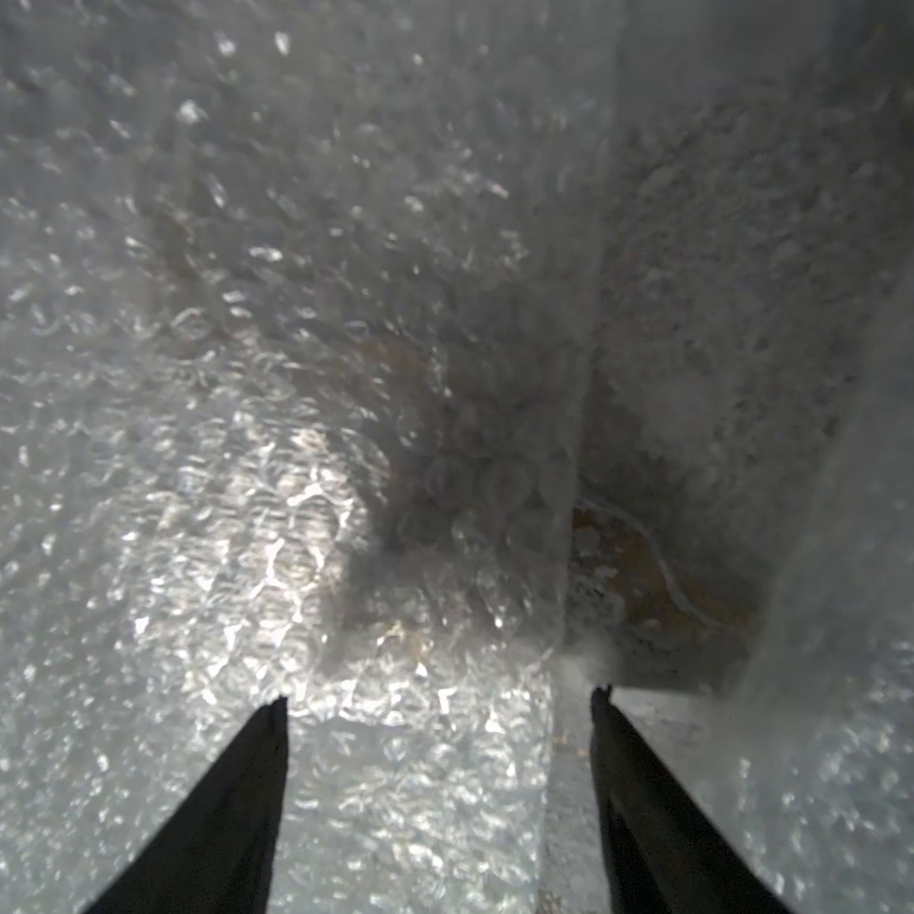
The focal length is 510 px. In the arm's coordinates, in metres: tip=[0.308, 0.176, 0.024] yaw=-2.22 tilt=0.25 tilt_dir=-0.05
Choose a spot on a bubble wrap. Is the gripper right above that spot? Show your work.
Bubble wrap: pixel (166, 271)
Where the gripper would land: (462, 685)
Offset right in the picture ≈ -0.056 m
Offset up in the picture ≈ 0.079 m
Picture right, in the arm's axes = (cos(yaw), sin(yaw)) = (cos(-2.22), sin(-2.22)) = (-0.605, -0.797)
Picture up, in the arm's axes = (-sin(yaw), cos(yaw)) = (0.797, -0.605)
Move = offset right * picture right + offset up * picture up = -0.056 * (-0.605, -0.797) + 0.079 * (0.797, -0.605) = (0.097, -0.003) m
Goal = tip + move = (0.308, 0.176) + (0.097, -0.003) = (0.405, 0.173) m
Length of the move = sqrt(0.097^2 + (-0.003)^2) = 0.097 m
Lined up (within 0.02 m)? 0.097 >= 0.02, so no
